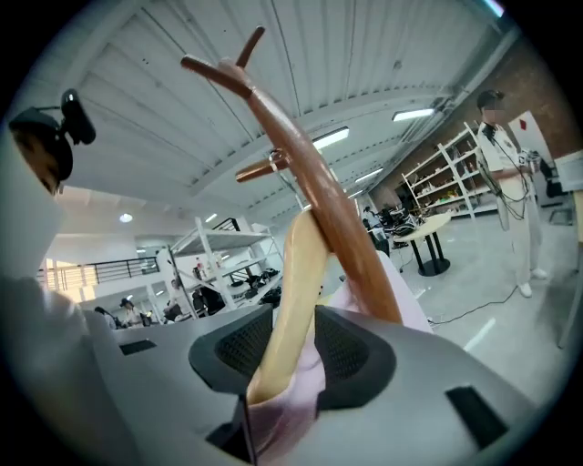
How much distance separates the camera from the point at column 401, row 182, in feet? 12.7
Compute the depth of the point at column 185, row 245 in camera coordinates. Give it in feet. 4.2
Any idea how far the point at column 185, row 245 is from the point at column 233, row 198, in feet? 5.9
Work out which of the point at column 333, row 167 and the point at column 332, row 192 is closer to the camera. point at column 332, row 192
